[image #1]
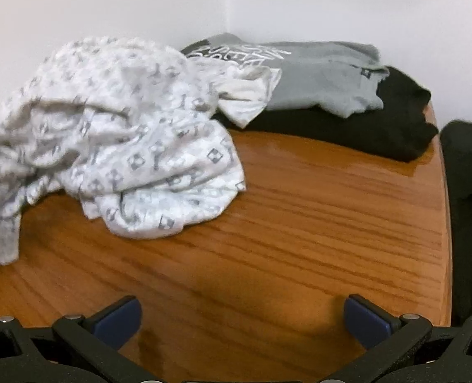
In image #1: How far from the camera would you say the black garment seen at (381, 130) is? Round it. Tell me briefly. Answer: About 11 in from the camera.
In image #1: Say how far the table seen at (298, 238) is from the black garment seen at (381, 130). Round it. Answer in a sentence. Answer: I get 6 in.
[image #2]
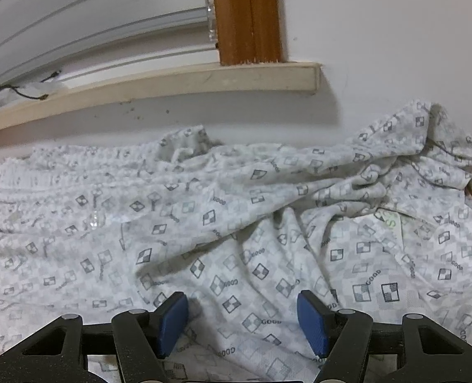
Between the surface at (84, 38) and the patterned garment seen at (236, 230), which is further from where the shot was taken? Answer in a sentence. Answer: The surface at (84, 38), it's more distant.
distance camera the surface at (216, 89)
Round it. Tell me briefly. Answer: Estimated at 13 in.
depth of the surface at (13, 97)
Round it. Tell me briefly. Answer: Looks like 22 in.
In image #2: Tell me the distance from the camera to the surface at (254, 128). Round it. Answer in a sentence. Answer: It's 14 in away.
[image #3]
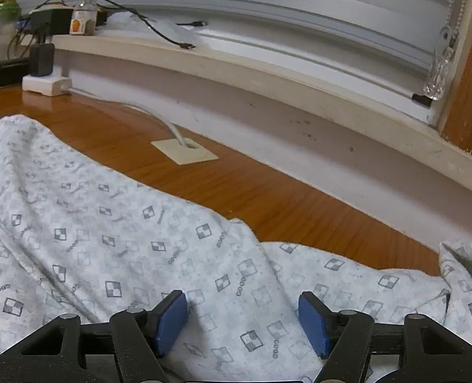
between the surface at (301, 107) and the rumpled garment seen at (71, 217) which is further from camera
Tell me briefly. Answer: Probably the surface at (301, 107).
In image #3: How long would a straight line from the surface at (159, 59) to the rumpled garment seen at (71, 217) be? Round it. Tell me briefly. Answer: About 10 in, straight-line.
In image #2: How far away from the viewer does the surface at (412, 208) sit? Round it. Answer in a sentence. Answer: It's about 9 in away.
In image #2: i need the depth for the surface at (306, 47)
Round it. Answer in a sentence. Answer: I'd say 12 in.
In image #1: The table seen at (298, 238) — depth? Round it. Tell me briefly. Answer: Roughly 8 in from the viewpoint.
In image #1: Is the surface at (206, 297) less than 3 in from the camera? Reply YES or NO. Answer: NO
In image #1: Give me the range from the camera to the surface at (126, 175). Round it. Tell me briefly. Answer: Depth: 8 in.
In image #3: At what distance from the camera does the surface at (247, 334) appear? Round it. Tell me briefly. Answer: Maybe 5 in.
